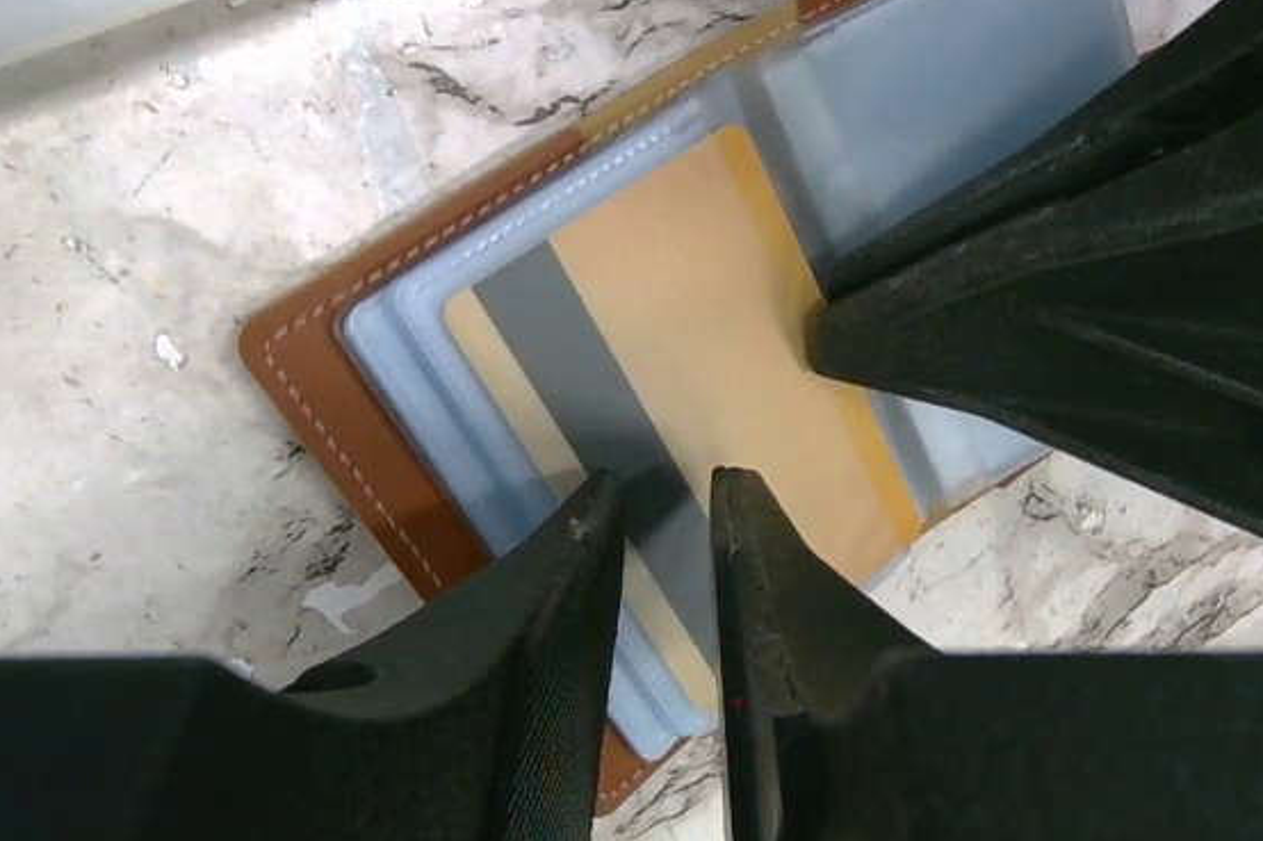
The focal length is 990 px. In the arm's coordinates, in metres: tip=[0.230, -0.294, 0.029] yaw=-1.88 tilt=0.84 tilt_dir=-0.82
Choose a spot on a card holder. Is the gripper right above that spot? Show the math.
Card holder: pixel (322, 404)
Spot straight below the gripper: (643, 475)
Gap right in the image ≈ -0.047 m
Gap up in the image ≈ 0.015 m
Image right, in the arm's axes = (cos(yaw), sin(yaw)) = (cos(-1.88), sin(-1.88)) = (-0.304, -0.953)
Image up, in the arm's axes = (-sin(yaw), cos(yaw)) = (0.953, -0.304)
Move = gap right · image right + gap up · image up = -0.047 · (-0.304, -0.953) + 0.015 · (0.953, -0.304) = (0.029, 0.040) m
New position = tip + move = (0.230, -0.294) + (0.029, 0.040) = (0.259, -0.254) m
Distance to move = √(0.029² + 0.040²) = 0.049 m
Lined up (within 0.02 m)? 0.049 ≥ 0.02, so no
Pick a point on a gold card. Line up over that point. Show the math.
Gold card: pixel (710, 320)
Spot straight below the gripper: (643, 475)
Gap right in the image ≈ 0.010 m
Gap up in the image ≈ 0.023 m
Image right, in the arm's axes = (cos(yaw), sin(yaw)) = (cos(-1.88), sin(-1.88)) = (-0.304, -0.953)
Image up, in the arm's axes = (-sin(yaw), cos(yaw)) = (0.953, -0.304)
Move = gap right · image right + gap up · image up = 0.010 · (-0.304, -0.953) + 0.023 · (0.953, -0.304) = (0.019, -0.017) m
New position = tip + move = (0.230, -0.294) + (0.019, -0.017) = (0.249, -0.311) m
Distance to move = √(0.019² + (-0.017)²) = 0.025 m
Lined up already (within 0.02 m)? 0.025 ≥ 0.02, so no
